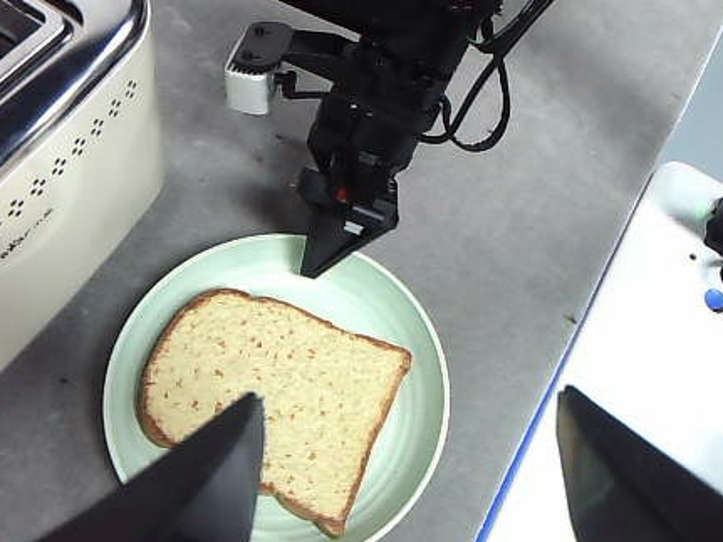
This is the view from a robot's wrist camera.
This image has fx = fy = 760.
Approach-axis distance from fingertips to the plate at column 425, row 378, please. Use centimetres. Answer in JSON. -> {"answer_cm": 31.1}
Relative to the gripper, how far over to the left or right is the plate at column 425, row 378, in centimetres? Answer in JSON. Count right as positive. -> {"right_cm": 0.7}
